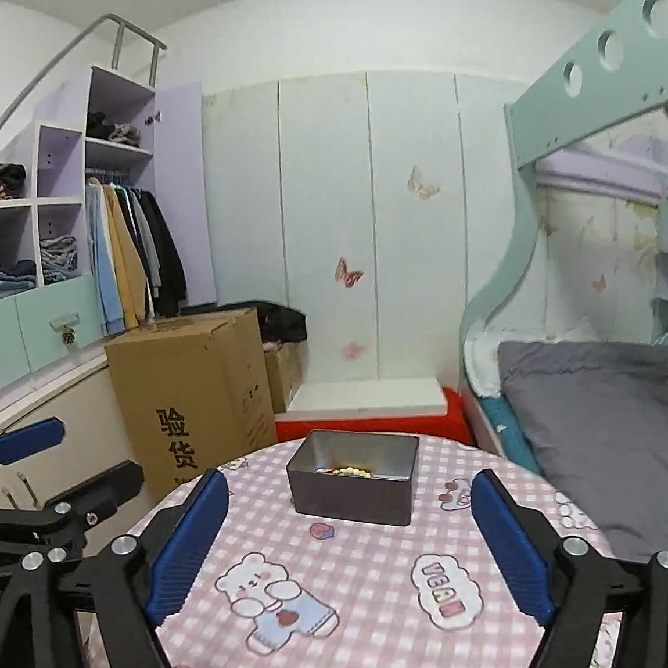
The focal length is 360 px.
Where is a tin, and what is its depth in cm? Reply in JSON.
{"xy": [353, 478], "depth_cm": 37.1}
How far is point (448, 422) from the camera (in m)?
1.317
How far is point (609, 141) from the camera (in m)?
1.104
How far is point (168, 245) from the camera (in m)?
1.322
